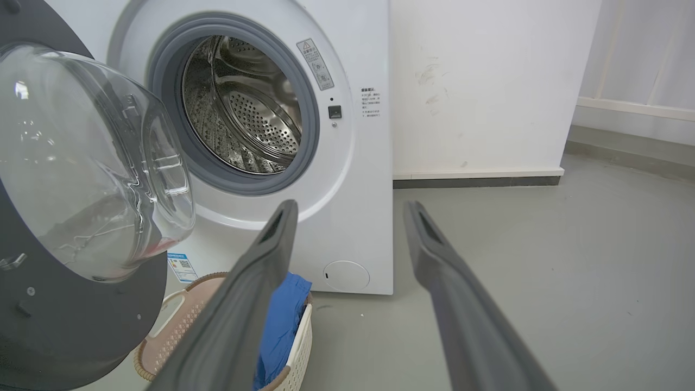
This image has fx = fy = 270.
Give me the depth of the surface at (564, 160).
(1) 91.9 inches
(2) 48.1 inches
2
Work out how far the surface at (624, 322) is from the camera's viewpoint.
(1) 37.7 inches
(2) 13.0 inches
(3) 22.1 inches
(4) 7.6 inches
3
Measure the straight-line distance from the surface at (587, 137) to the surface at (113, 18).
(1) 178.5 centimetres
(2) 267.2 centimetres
1
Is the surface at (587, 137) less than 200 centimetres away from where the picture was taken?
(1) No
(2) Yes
2
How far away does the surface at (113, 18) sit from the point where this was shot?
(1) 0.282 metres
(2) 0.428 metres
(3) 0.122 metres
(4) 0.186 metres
2
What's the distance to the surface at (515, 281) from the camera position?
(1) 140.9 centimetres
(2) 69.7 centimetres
2
